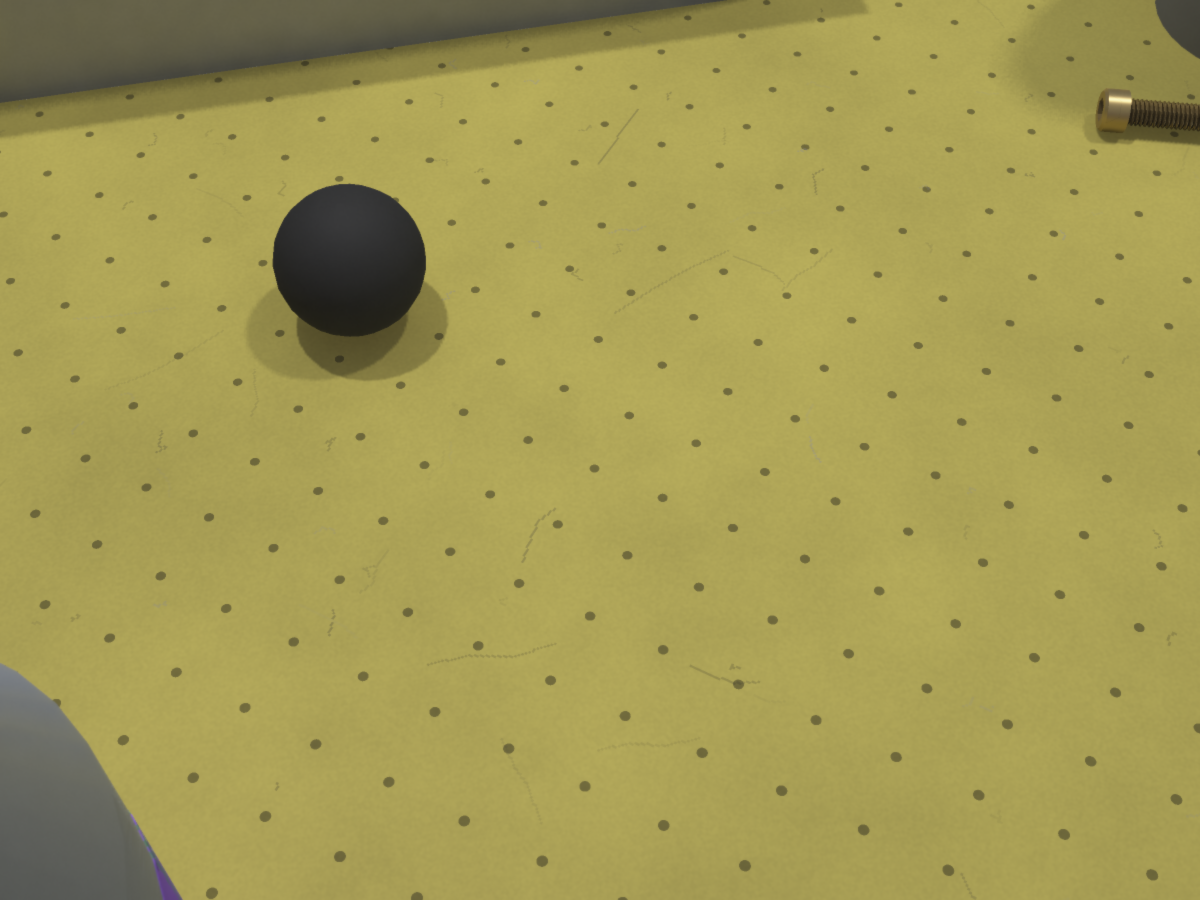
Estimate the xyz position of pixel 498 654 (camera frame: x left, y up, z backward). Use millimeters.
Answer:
(17, -35, -258)

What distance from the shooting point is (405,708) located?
252 mm

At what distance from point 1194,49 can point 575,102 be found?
0.471ft

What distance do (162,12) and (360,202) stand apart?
0.285ft

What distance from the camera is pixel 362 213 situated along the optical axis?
281 millimetres

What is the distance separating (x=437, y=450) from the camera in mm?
284

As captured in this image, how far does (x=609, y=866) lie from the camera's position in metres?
0.236

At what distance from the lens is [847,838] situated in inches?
9.40

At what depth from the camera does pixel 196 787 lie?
24.4 centimetres

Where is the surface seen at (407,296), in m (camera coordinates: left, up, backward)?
(0.036, 0.029, -0.288)

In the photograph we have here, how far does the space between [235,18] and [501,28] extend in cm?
6.1

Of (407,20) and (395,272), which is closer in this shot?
(395,272)

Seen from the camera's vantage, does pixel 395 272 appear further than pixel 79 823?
Yes

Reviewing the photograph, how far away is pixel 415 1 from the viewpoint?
34.5 cm

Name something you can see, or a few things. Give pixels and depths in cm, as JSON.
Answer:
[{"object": "ball", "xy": [349, 260], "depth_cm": 27.8}]

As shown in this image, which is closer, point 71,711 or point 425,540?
point 71,711

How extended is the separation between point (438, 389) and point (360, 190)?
0.040 metres

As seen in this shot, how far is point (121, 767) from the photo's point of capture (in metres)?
0.246
